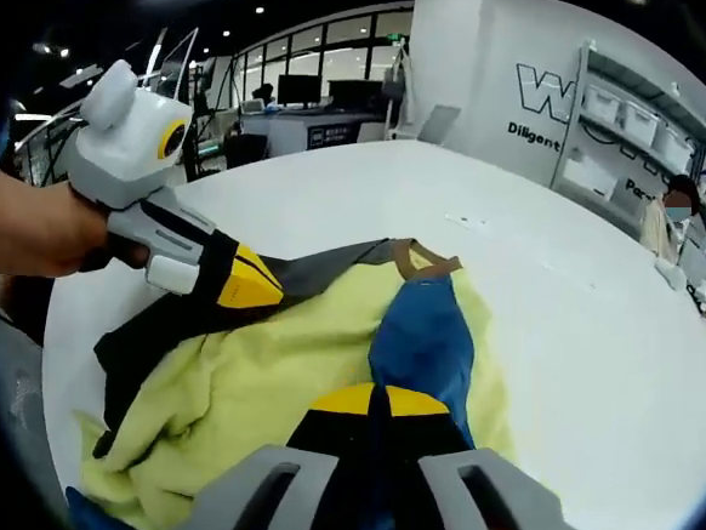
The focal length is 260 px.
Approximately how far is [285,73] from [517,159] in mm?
4303

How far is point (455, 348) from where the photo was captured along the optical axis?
143 mm

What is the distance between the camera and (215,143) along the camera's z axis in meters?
3.28

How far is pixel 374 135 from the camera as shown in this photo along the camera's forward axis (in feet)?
7.41

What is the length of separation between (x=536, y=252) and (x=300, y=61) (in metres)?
4.95

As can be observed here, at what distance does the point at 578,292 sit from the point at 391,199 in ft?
1.03

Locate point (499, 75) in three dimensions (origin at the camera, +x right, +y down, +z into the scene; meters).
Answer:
(1.305, -1.769, 1.599)

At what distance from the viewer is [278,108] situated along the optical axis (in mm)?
2204

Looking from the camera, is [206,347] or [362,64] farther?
[362,64]

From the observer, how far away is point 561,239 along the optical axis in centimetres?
35.1

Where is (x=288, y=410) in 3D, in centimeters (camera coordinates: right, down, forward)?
(-4.0, 8.6, 13.2)

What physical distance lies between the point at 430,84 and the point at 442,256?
234.8 cm

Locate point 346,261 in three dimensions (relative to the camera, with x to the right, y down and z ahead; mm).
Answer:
(-6, -3, 246)

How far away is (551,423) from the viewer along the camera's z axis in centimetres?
11.7

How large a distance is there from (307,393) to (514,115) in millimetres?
2603

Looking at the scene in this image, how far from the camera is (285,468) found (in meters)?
0.05

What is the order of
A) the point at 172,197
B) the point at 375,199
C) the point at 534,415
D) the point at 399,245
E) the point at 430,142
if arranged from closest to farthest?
1. the point at 534,415
2. the point at 172,197
3. the point at 399,245
4. the point at 375,199
5. the point at 430,142

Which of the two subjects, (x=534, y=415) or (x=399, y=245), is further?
(x=399, y=245)

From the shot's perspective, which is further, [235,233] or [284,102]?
[284,102]

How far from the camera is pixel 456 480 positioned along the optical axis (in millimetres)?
42

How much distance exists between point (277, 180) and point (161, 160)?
0.35 metres

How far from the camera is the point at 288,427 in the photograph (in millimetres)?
123

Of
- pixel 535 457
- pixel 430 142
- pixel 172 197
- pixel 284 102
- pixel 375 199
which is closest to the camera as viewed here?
pixel 535 457
